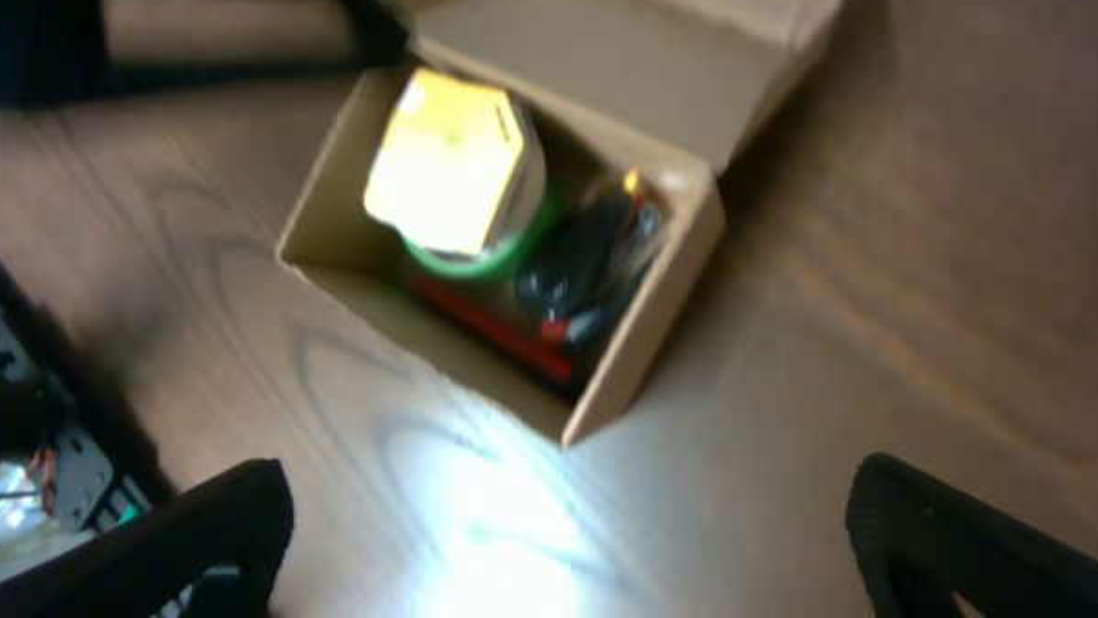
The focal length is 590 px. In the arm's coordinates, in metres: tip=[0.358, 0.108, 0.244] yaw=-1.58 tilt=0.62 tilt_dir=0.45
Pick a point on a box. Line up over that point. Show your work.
Box: pixel (653, 70)
Spot straight below the gripper: (703, 402)
Offset right in the picture ~ -0.015 m
Offset up in the picture ~ 0.167 m
Picture right, in the arm's axes = (cos(yaw), sin(yaw)) = (cos(-1.58), sin(-1.58)) = (-0.009, -1.000)
Picture up, in the arm's axes = (-sin(yaw), cos(yaw)) = (1.000, -0.009)
Move = offset right * picture right + offset up * picture up = -0.015 * (-0.009, -1.000) + 0.167 * (1.000, -0.009) = (0.167, 0.013) m
Target = tip + move = (0.358, 0.108) + (0.167, 0.013) = (0.525, 0.121) m
Distance to move = sqrt(0.167**2 + 0.013**2) = 0.168 m
Already lined up (within 0.02 m)? 0.168 >= 0.02, so no
